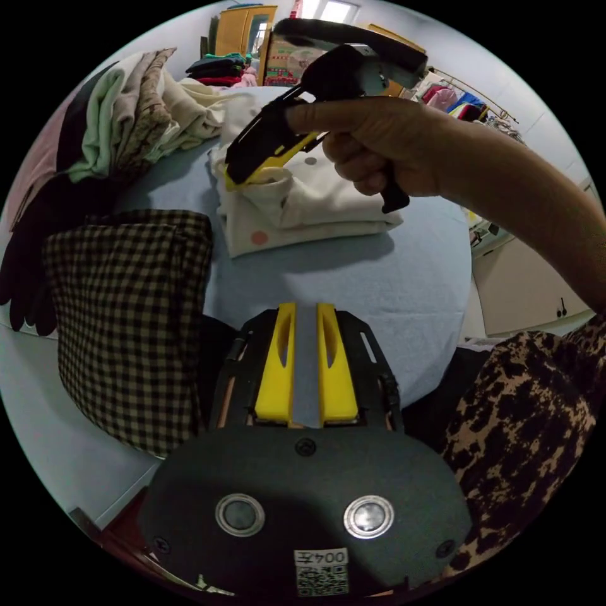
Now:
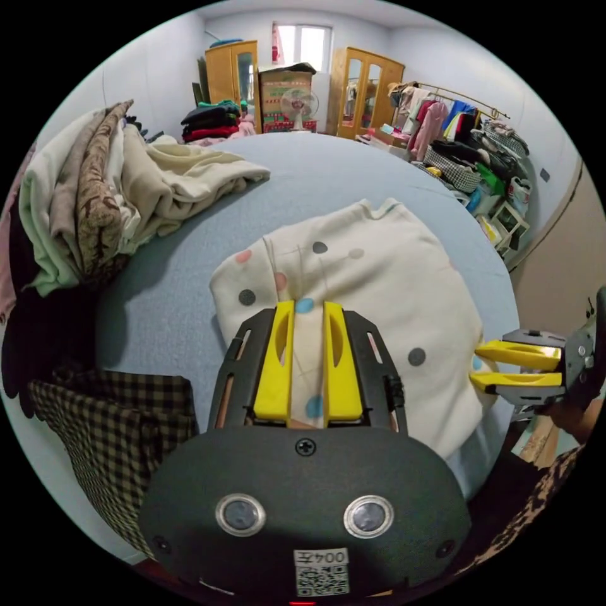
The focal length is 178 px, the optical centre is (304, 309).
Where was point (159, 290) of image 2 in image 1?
[184, 181]
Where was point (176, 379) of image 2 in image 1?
[205, 216]
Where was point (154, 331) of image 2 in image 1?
[179, 204]
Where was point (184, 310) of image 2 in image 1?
[207, 190]
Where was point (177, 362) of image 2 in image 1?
hidden
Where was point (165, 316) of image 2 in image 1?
[189, 194]
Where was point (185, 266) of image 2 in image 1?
[207, 166]
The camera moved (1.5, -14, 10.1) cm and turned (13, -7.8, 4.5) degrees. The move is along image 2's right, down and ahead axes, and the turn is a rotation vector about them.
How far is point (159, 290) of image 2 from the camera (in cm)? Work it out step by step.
Match in image 1: (184, 181)
Lens distortion: too large to triangulate
Depth by eye ≈ 22.7 cm
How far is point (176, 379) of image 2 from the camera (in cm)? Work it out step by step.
Match in image 1: (205, 216)
Lens distortion: too large to triangulate
Depth by eye ≈ 14.7 cm
